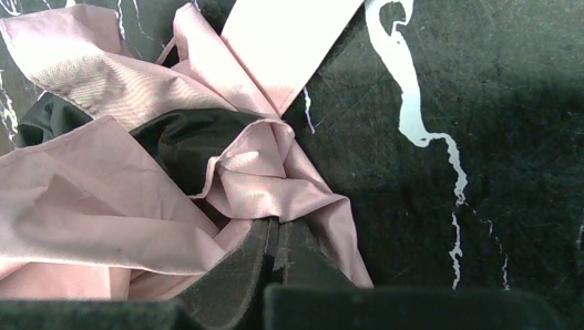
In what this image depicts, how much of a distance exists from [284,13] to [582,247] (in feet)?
0.30

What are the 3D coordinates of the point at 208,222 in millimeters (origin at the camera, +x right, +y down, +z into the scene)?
(-25, 17, 143)

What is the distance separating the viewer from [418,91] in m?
0.11

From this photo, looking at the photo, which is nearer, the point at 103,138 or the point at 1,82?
the point at 103,138

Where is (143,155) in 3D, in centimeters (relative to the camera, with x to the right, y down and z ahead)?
(-4.2, -0.3, 13.7)

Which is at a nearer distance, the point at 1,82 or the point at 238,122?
the point at 238,122

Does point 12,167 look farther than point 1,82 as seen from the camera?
No

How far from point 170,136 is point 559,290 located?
0.363 ft

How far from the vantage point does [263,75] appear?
139 millimetres

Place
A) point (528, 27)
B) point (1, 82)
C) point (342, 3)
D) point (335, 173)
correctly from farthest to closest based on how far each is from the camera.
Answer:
point (1, 82) > point (335, 173) > point (342, 3) > point (528, 27)

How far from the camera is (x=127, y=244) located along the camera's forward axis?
11.7 centimetres

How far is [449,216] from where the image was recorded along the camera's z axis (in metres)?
0.12

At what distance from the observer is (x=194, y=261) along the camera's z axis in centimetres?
12.5

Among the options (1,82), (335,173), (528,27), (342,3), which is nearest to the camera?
(528,27)

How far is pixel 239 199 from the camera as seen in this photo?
13.5 centimetres

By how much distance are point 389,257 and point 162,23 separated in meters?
0.10

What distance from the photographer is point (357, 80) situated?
12.2 cm

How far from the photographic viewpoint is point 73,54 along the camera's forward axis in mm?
133

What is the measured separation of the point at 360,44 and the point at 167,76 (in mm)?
57

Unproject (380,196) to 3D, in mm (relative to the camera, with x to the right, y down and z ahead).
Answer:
(24, 8, 129)

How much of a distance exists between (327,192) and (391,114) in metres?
0.03

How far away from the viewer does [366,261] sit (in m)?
0.14

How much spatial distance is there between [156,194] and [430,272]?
7.8cm
